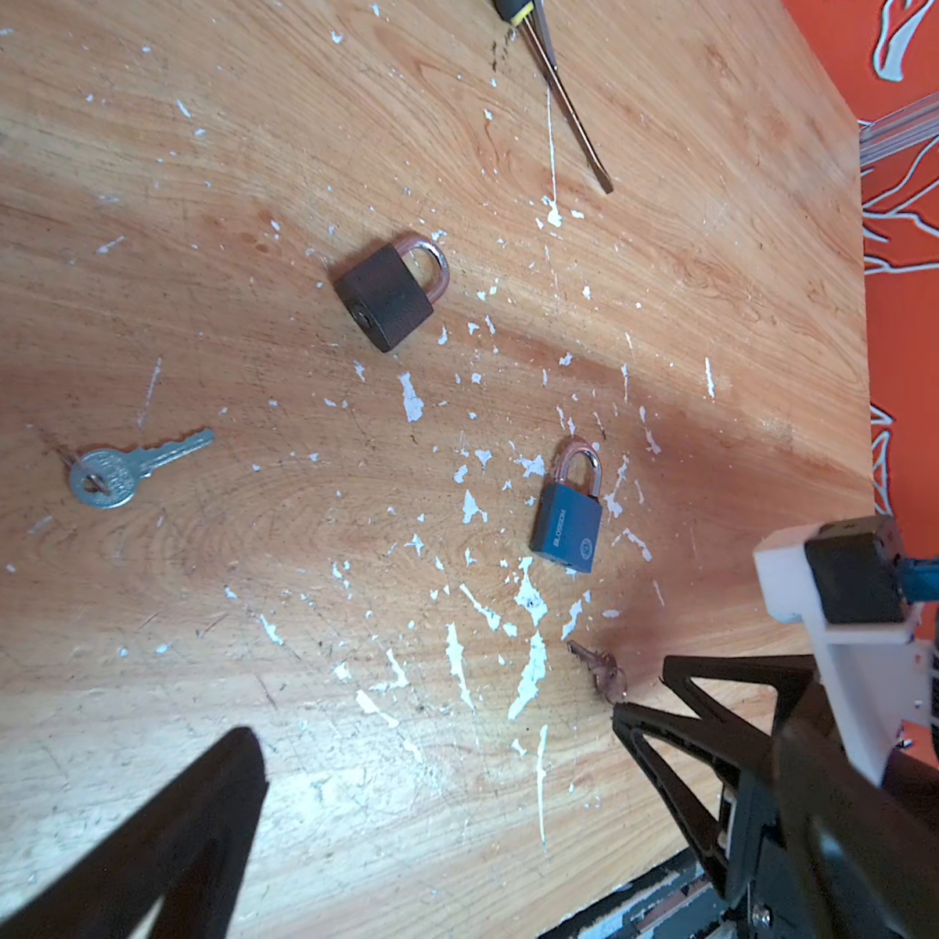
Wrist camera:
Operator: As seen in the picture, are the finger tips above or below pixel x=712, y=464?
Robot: The finger tips appear below pixel x=712, y=464 in the picture.
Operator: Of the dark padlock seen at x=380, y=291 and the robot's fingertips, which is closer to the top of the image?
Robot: The dark padlock seen at x=380, y=291 is closer to the top edge than the robot's fingertips.
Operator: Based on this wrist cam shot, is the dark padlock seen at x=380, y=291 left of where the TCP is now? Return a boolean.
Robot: true
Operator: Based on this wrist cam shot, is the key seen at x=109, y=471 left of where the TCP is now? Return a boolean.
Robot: true
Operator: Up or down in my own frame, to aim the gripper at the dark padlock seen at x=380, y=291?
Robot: Move up.
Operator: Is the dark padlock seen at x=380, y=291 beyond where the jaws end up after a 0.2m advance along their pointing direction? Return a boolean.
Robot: false
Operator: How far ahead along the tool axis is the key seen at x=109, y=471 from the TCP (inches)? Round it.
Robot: It's 3in.
